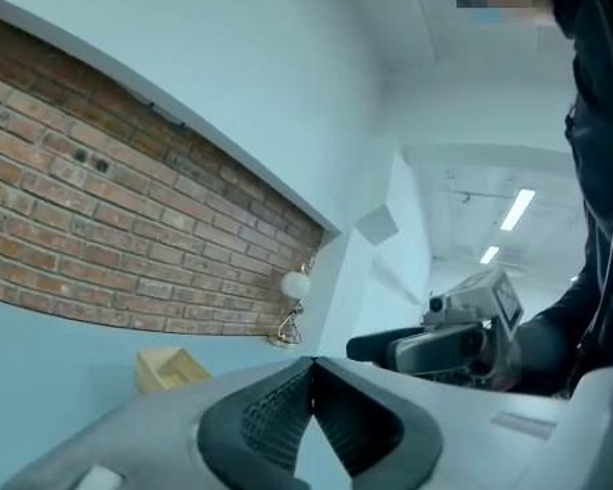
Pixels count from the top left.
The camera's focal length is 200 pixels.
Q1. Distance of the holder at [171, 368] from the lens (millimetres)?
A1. ~370 millimetres.

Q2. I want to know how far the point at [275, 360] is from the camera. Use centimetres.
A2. ~69.1 centimetres.

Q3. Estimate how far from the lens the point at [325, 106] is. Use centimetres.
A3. ~89.1 centimetres.

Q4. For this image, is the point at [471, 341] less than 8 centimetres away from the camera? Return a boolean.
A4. False

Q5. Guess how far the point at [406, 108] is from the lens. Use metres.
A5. ~1.240 metres.

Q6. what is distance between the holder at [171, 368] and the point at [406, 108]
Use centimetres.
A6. ~188.4 centimetres.

